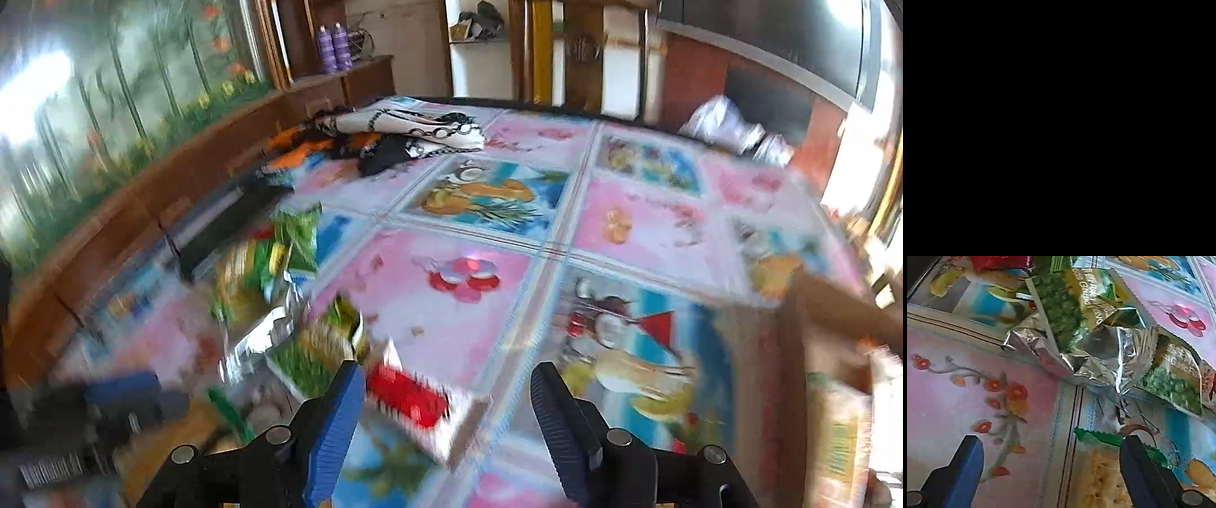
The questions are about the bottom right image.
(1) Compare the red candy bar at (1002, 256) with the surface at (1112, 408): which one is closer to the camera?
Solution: The surface at (1112, 408), it seems.
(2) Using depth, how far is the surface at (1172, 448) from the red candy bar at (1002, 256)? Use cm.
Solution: Looks like 19.2 centimetres.
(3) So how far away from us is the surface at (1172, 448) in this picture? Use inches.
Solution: Maybe 6.7 inches.
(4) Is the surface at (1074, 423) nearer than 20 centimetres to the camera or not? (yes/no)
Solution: yes
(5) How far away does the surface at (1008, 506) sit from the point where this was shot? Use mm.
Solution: It's roughly 127 millimetres from the lens.
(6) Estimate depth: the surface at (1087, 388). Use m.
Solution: It's about 0.180 metres away.
